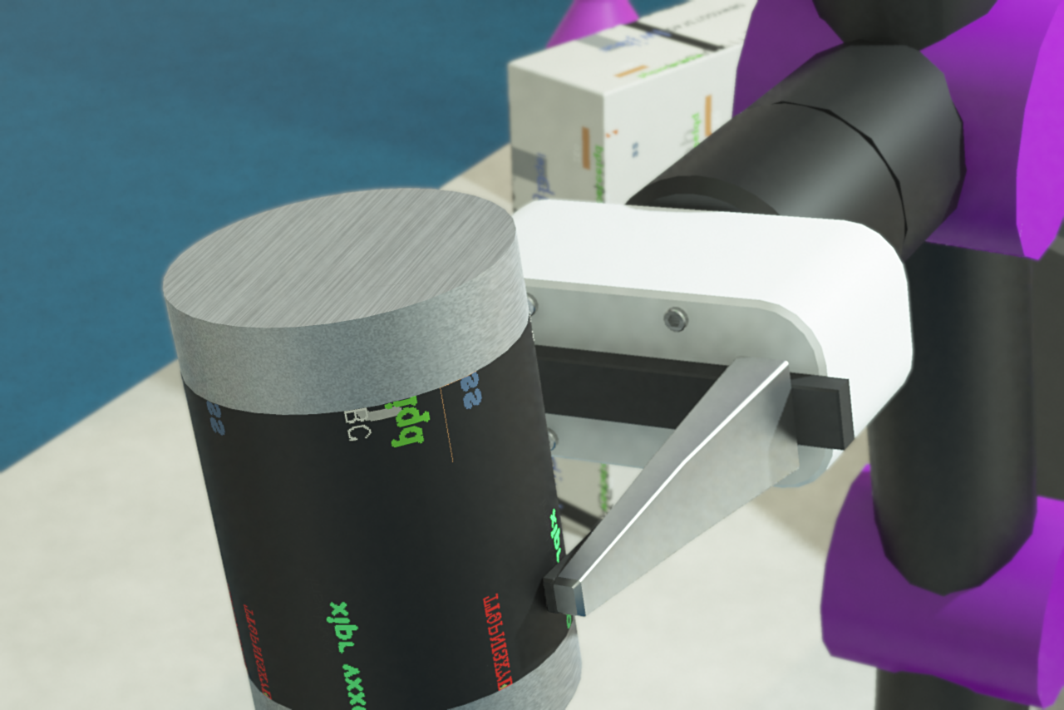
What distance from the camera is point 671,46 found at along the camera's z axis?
3.305 feet

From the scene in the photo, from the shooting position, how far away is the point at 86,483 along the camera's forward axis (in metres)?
1.117

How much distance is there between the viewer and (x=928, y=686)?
2.548 feet

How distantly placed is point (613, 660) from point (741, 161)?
1.628ft

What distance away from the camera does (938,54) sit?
1.854 ft

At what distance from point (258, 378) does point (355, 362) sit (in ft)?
0.053

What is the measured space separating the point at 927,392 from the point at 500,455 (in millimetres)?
336

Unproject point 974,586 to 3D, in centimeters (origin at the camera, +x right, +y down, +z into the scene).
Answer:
(14.0, 7.3, 75.0)

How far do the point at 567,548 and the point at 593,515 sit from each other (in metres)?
0.018

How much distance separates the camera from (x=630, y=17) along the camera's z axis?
1.326 metres

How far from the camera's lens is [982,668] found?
757 mm

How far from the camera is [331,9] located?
4021 mm

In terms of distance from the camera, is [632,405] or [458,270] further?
[632,405]

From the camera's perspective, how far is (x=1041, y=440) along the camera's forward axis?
94.9 cm

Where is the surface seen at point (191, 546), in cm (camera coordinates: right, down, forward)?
(-15.3, 8.6, 106.3)

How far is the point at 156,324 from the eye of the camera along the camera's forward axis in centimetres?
291.5

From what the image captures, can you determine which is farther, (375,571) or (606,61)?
(606,61)

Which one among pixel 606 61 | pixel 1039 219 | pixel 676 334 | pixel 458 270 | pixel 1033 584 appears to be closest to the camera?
pixel 458 270

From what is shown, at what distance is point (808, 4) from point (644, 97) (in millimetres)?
393

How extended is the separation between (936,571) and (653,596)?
0.280 meters

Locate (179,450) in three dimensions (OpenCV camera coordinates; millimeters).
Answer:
(-171, 46, 1145)

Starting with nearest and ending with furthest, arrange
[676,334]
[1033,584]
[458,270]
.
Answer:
[458,270] < [676,334] < [1033,584]

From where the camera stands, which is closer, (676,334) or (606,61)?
(676,334)
